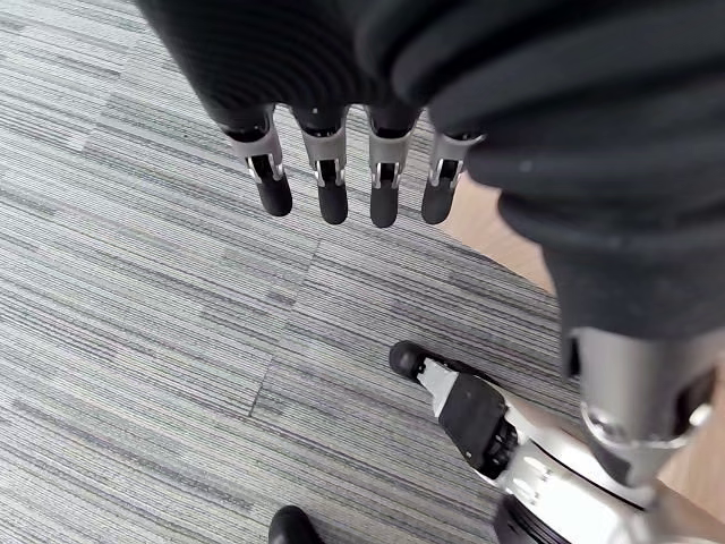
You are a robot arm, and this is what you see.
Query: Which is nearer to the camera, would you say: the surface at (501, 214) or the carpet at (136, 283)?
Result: surface at (501, 214)
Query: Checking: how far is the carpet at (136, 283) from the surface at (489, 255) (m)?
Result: 0.574
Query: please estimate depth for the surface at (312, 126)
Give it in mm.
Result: 134
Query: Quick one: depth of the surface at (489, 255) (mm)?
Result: 503
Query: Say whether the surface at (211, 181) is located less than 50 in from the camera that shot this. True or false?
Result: true
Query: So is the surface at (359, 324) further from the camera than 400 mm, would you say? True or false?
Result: true
